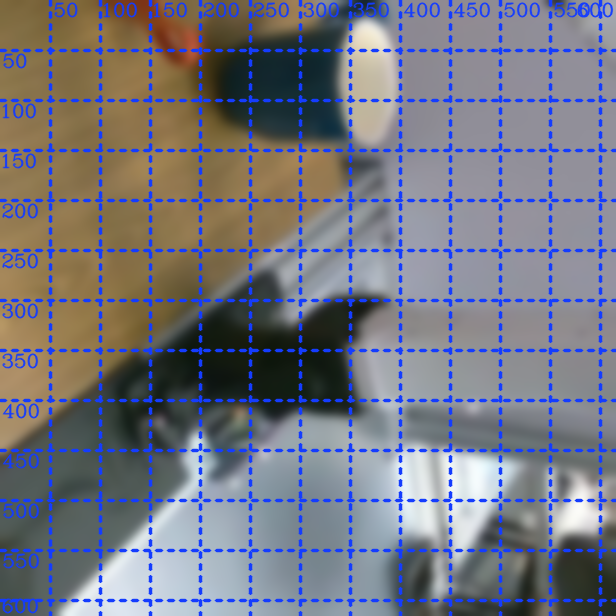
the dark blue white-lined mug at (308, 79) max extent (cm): 13
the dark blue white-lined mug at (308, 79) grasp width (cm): 8
